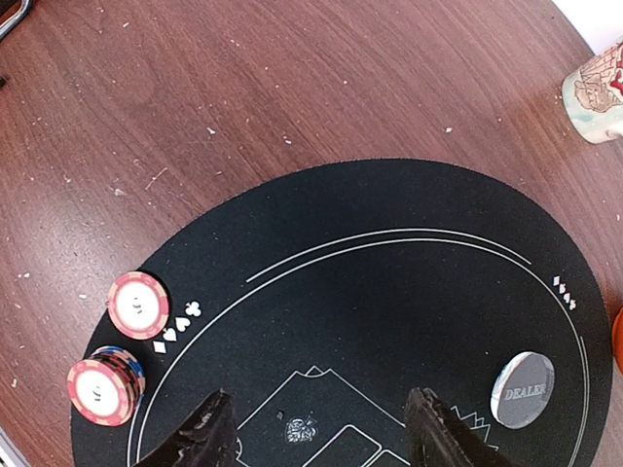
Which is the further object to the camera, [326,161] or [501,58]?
[501,58]

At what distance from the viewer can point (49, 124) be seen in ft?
0.56

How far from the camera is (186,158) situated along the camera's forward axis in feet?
0.61

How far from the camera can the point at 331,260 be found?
190 mm

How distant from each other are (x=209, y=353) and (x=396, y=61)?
0.753 ft

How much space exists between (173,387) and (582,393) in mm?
342

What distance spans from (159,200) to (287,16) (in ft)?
0.52

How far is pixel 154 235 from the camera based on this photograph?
0.585 ft

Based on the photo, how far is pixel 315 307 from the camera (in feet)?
0.61

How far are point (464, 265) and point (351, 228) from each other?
0.08 m

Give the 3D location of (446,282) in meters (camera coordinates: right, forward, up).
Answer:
(0.084, 0.200, -0.033)

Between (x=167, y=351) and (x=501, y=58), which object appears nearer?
(x=167, y=351)

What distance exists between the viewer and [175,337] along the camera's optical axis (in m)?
0.17

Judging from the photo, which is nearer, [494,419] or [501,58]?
[494,419]

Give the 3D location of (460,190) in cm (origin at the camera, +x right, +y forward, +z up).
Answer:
(9.7, 20.7, 2.7)

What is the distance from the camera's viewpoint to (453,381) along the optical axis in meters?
0.19

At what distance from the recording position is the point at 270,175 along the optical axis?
0.629 feet

